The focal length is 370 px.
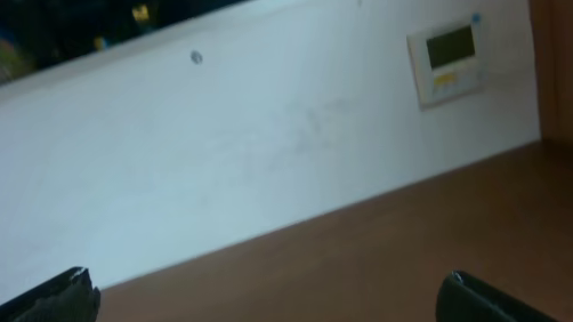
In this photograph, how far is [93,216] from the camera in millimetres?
629

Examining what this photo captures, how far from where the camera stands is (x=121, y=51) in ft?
1.85

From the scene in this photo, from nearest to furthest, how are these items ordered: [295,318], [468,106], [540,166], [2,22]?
[295,318]
[2,22]
[540,166]
[468,106]

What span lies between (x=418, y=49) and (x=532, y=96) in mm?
244

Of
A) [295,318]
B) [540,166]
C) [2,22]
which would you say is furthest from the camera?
[540,166]

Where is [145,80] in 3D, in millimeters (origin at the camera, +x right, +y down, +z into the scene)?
(-227, -129, 580)

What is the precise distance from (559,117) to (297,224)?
1.646 ft

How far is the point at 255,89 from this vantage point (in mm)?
612

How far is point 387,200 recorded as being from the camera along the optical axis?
0.67 m

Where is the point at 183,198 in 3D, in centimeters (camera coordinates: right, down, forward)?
(-18.3, 6.5, 64.6)

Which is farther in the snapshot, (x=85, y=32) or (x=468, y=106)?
(x=468, y=106)

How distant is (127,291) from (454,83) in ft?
2.23

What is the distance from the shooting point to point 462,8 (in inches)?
24.66

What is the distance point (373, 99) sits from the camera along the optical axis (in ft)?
2.13

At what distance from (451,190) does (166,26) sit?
21.36 inches

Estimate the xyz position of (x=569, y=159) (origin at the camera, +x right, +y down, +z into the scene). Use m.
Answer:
(0.457, -0.003, 0.621)

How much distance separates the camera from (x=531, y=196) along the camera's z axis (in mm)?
556

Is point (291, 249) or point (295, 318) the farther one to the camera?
point (291, 249)

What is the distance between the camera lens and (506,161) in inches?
26.50

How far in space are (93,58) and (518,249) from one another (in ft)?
2.14

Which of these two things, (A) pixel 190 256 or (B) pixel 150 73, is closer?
(B) pixel 150 73

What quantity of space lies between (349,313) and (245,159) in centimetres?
30.6

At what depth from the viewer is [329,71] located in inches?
24.51
